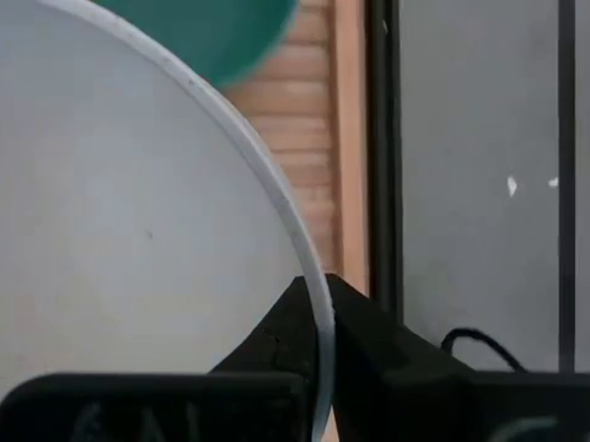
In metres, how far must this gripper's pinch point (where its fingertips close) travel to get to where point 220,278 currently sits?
0.029

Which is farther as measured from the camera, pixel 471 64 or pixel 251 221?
pixel 471 64

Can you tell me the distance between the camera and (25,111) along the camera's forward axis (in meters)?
0.105

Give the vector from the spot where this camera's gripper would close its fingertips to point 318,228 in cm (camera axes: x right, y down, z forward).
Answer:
(1.3, -1.3, 18.9)

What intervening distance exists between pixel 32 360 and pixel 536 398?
14.5 cm

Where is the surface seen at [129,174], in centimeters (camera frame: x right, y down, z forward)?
(-4.9, -1.4, 11.3)

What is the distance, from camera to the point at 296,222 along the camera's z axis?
0.276ft

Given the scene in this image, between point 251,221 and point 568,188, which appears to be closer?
point 251,221

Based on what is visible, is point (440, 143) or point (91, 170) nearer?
point (91, 170)

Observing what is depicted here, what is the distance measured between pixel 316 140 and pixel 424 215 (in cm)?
106.1

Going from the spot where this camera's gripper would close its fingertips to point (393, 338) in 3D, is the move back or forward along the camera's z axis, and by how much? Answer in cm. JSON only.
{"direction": "back", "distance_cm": 4.0}

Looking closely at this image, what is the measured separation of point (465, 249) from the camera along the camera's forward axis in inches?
52.00

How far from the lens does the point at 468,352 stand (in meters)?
1.289

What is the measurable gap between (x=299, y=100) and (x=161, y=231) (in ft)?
0.659

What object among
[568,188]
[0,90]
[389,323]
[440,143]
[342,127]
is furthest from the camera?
[568,188]

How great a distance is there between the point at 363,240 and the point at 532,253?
1.333 metres

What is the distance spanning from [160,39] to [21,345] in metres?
0.206

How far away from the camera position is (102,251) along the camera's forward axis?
0.123m

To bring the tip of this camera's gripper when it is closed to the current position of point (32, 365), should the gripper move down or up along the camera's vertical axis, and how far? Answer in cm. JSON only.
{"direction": "down", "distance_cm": 2.9}

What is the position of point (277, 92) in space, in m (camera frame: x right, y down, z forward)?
(-0.014, -0.093, 0.288)

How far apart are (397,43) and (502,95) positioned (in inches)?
49.12

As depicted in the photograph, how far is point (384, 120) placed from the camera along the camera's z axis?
0.301 m

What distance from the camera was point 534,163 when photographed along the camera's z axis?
1393mm

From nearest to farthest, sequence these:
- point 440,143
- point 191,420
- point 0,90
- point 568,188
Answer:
point 191,420 → point 0,90 → point 440,143 → point 568,188

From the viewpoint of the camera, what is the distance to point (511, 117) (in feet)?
4.479

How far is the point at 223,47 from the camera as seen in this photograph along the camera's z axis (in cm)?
25.3

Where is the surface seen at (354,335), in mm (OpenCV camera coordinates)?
(10, 20, 71)
